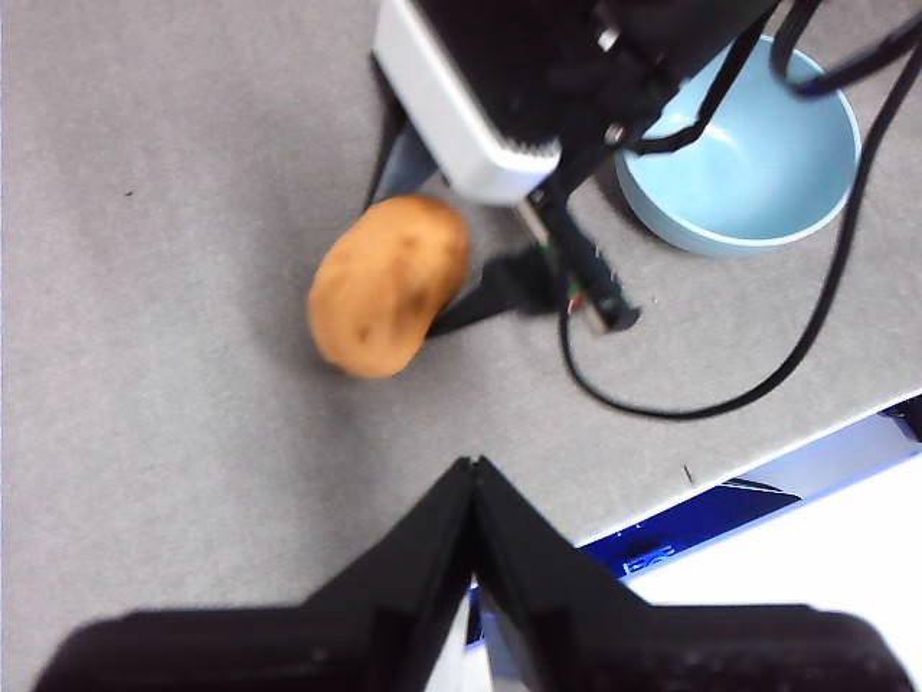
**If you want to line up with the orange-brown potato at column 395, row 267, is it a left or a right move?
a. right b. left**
b

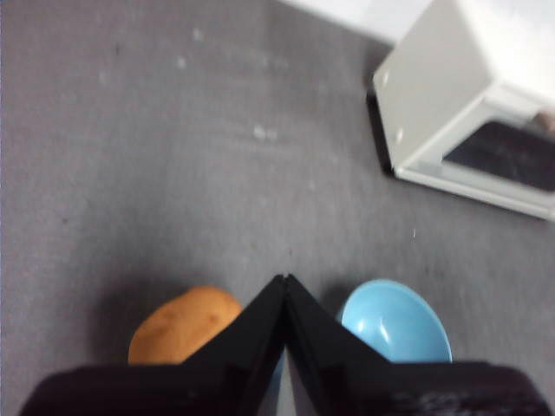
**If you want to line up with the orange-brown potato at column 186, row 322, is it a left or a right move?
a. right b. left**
b

